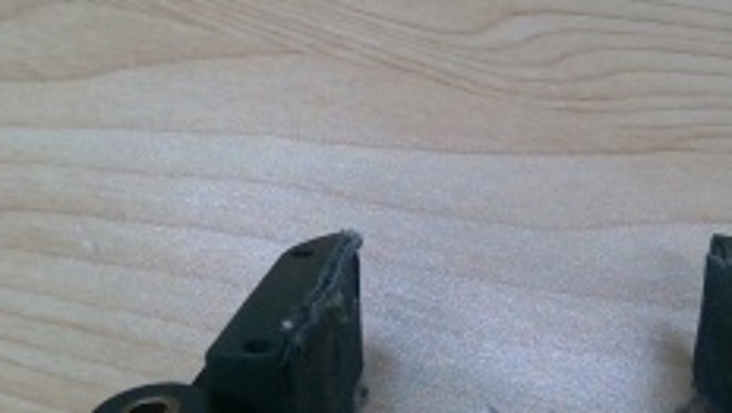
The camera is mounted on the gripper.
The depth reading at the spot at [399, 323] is 4 inches.
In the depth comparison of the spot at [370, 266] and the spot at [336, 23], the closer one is the spot at [370, 266].
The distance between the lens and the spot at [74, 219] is 5 inches.
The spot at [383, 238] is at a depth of 5 inches.
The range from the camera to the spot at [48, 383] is 4 inches.
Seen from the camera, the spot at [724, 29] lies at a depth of 5 inches.
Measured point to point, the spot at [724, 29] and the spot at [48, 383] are 6 inches apart.
